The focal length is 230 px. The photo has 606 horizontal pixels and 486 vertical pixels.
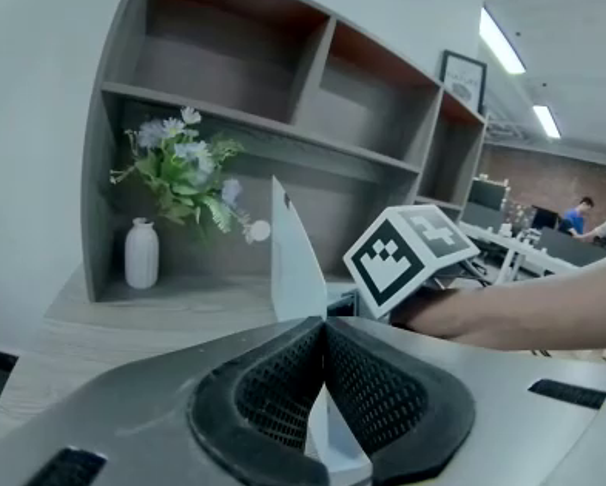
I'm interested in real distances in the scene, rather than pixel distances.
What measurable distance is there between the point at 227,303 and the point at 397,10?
827mm

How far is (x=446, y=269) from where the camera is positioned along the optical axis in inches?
6.13

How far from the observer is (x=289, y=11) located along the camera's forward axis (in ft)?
0.912

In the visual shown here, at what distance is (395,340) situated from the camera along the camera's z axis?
0.090 meters

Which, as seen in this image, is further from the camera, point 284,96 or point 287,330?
point 284,96

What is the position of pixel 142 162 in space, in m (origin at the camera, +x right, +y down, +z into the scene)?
(-0.224, -0.103, 0.276)

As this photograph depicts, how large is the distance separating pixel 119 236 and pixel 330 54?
58.9 centimetres

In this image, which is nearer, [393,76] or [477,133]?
[393,76]

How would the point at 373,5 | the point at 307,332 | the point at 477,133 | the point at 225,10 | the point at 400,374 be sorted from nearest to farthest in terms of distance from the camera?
the point at 400,374, the point at 307,332, the point at 225,10, the point at 373,5, the point at 477,133

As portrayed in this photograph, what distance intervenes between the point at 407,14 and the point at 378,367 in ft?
2.581

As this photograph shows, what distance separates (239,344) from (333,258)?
0.576 metres

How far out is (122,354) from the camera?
27.7cm

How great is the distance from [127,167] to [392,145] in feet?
2.002

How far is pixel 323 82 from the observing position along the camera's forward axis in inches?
17.11

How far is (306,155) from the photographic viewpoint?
48.5cm

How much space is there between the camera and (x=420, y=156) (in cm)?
48.0

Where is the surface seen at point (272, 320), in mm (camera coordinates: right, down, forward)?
(-58, 146, 437)

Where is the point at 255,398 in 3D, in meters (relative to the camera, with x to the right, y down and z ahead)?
(-0.016, 0.051, 0.071)

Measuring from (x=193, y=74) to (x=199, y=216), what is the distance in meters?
0.269

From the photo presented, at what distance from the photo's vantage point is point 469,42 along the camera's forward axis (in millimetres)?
525

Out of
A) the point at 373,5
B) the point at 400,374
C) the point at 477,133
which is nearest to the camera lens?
the point at 400,374

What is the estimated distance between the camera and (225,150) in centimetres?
32.4

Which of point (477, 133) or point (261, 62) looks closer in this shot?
point (261, 62)
